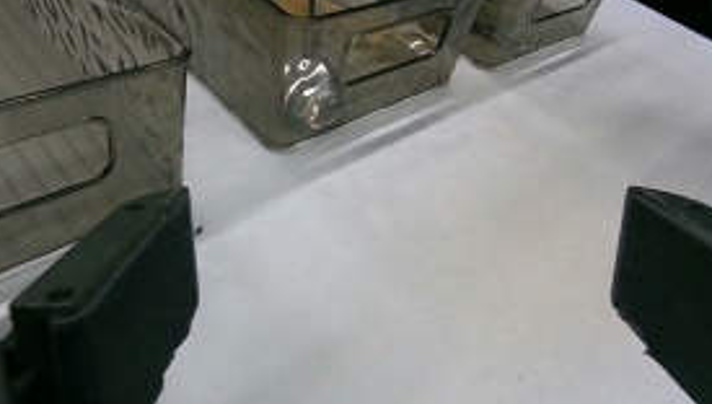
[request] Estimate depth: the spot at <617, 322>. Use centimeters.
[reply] approx. 25.9 cm
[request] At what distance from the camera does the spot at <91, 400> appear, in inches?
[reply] approx. 2.7 in
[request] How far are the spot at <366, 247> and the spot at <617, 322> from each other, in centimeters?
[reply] approx. 12.1 cm
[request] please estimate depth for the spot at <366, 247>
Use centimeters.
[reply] approx. 25.9 cm
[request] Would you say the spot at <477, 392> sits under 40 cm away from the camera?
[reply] yes
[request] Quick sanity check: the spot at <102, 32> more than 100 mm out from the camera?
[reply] yes
